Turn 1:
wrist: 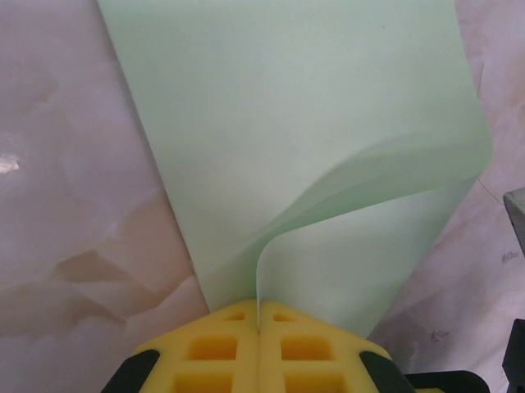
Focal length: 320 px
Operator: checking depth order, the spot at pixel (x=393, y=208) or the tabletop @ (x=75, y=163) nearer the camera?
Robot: The tabletop @ (x=75, y=163)
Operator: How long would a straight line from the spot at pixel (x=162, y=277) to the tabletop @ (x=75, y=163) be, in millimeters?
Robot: 33 millimetres
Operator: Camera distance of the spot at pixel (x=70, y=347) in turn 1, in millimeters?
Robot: 74 millimetres
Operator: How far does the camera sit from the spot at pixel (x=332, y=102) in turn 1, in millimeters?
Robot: 90 millimetres
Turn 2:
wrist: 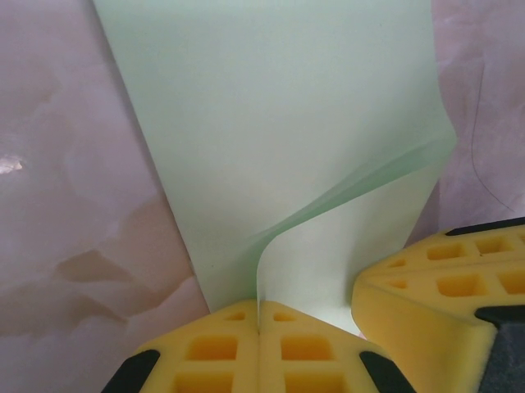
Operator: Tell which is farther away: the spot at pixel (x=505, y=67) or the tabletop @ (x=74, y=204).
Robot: The spot at pixel (x=505, y=67)
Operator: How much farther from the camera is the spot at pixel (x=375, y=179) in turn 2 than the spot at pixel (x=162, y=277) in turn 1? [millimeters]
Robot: 21 millimetres
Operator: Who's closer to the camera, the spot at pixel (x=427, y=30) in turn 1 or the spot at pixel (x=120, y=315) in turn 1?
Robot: The spot at pixel (x=120, y=315) in turn 1
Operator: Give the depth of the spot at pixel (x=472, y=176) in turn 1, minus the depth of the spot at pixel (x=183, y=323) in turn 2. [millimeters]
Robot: 40 millimetres
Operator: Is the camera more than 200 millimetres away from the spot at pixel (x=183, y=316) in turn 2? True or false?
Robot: False
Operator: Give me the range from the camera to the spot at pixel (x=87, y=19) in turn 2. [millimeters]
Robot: 62 millimetres
